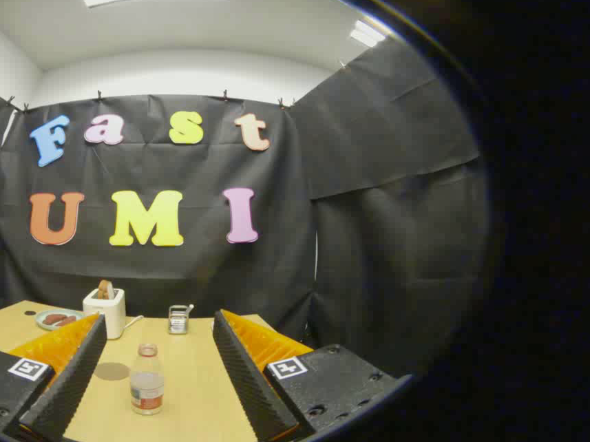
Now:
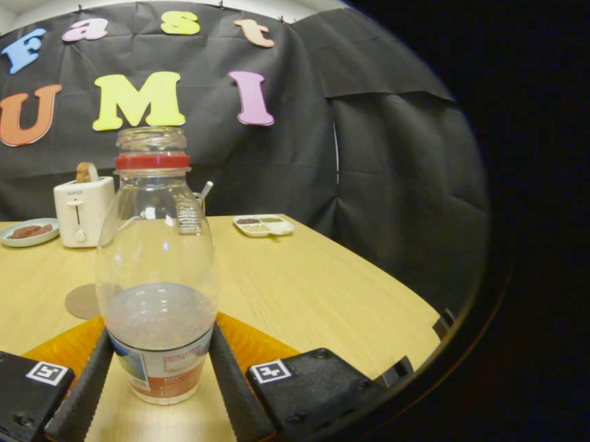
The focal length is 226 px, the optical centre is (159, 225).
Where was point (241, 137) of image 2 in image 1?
[229, 253]
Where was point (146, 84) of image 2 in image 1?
[154, 204]
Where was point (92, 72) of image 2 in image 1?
[109, 184]
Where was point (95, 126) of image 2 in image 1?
[111, 241]
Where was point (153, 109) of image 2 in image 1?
[158, 230]
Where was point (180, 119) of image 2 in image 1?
[179, 240]
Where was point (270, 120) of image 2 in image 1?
[254, 237]
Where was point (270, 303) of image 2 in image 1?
[214, 386]
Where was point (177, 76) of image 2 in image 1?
[180, 196]
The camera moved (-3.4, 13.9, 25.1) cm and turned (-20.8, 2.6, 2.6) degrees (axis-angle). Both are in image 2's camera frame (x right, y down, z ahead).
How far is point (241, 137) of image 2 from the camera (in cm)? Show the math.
In image 1: (229, 253)
Lens distortion: too large to triangulate
Estimated depth ≈ 73.3 cm
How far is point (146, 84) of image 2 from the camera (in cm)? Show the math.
In image 1: (154, 204)
Lens distortion: too large to triangulate
Estimated depth ≈ 70.1 cm
